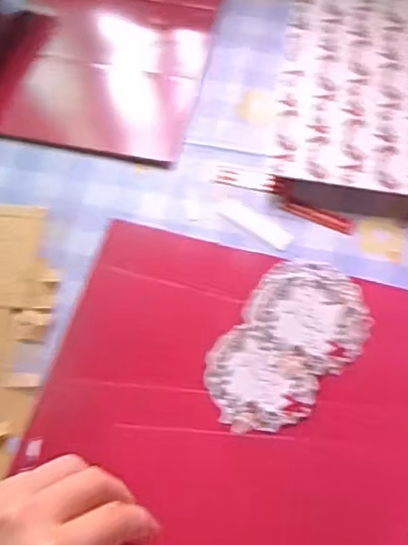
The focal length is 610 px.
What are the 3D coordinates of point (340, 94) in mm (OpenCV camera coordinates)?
(111, -146, 490)

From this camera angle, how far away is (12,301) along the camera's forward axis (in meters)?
0.427

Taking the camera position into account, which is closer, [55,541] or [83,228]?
[55,541]

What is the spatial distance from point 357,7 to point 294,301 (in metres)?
0.287

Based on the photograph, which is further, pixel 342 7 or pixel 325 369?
pixel 342 7

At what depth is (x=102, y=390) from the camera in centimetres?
41.4

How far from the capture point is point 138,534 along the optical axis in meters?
0.303

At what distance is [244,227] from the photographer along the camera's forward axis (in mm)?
453

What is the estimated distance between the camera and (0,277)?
1.414 feet

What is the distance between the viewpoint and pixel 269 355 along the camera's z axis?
0.406 m

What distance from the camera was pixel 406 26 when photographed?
521 mm

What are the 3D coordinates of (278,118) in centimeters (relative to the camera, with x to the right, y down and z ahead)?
(6.1, -12.6, 49.0)

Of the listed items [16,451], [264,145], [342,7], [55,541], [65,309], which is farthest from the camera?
[342,7]

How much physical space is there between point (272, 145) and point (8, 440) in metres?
0.287

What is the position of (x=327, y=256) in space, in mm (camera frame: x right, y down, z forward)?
(91, -12, 444)

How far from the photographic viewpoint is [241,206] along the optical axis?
0.459 meters

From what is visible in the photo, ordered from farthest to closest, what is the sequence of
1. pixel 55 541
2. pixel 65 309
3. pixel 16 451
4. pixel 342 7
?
pixel 342 7, pixel 65 309, pixel 16 451, pixel 55 541

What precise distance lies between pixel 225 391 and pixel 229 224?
0.127 meters

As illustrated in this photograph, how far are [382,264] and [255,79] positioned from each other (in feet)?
0.637

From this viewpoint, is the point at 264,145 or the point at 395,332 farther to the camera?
the point at 264,145

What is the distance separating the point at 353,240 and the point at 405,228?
0.041 meters

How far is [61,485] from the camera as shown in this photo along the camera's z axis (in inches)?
11.44

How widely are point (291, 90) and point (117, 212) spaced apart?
17.8 centimetres
